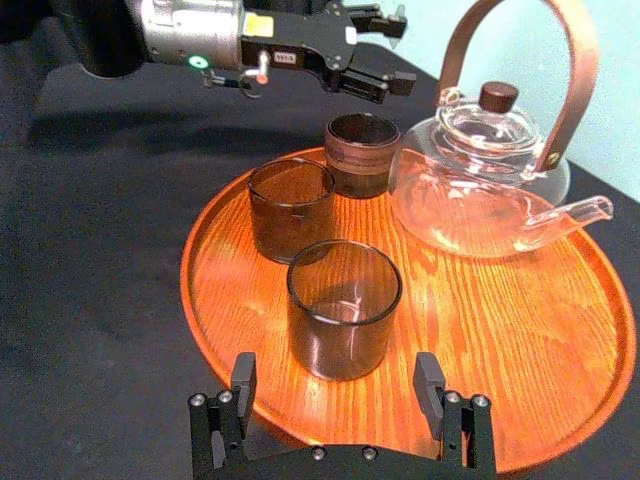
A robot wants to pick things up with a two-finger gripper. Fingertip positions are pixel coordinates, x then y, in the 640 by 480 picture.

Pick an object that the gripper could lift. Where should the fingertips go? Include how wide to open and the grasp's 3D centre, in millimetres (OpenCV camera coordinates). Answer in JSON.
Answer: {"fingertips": [[271, 303], [412, 316]], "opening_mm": 86, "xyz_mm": [12, 39, 241]}

